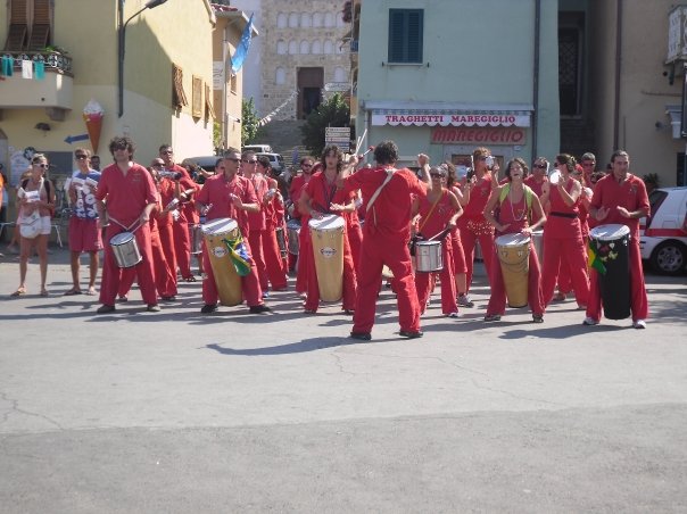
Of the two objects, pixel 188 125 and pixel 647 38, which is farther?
pixel 188 125

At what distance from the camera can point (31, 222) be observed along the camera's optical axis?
1375 centimetres

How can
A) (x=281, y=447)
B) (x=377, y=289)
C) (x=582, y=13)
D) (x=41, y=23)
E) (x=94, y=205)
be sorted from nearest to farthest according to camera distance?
(x=281, y=447), (x=377, y=289), (x=94, y=205), (x=41, y=23), (x=582, y=13)

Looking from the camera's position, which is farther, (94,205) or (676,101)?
(676,101)

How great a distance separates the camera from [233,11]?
42.6 m

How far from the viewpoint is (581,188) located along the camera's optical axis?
12.7 metres

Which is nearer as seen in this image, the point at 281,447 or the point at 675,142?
the point at 281,447

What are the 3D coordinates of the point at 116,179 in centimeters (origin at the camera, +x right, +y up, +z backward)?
(-249, 85, -1216)

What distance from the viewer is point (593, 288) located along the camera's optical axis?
1130 centimetres

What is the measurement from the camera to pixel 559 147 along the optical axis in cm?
2816

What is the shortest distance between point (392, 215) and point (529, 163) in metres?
18.4

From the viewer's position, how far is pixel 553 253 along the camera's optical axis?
12625 millimetres

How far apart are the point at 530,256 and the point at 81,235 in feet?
18.6

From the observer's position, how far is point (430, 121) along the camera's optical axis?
27.6 m

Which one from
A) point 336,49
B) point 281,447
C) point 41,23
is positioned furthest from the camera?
point 336,49

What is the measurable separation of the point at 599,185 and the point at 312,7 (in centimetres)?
6198

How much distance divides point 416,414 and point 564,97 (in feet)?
81.8

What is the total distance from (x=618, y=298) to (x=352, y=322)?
269 cm

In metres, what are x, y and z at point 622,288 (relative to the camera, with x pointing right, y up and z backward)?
(2.78, -0.31, -11.04)

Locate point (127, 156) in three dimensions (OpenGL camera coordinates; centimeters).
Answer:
(-236, 110, -1217)

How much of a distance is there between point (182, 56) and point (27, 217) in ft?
66.2

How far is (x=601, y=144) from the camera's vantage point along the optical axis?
1152 inches

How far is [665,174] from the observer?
90.7 ft
